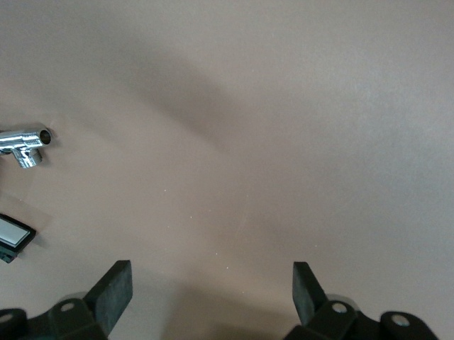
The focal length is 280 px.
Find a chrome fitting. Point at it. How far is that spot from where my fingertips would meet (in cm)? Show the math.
Where the fingertips would meet: at (211, 276), depth ≈ 16.4 cm
Chrome fitting: at (26, 140), depth ≈ 26.0 cm
Forward = object depth - fingertip depth = 26.0 - 16.4 = 9.6 cm
Right of the fingertips ≈ -18.3 cm
Down from the fingertips ≈ -9.3 cm
Distance = √(forward² + right² + down²) = √(9.6² + (-18.3)² + (-9.3)²) = 22.7 cm
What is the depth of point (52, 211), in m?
0.323
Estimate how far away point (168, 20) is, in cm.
22.1
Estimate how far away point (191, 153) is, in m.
0.274
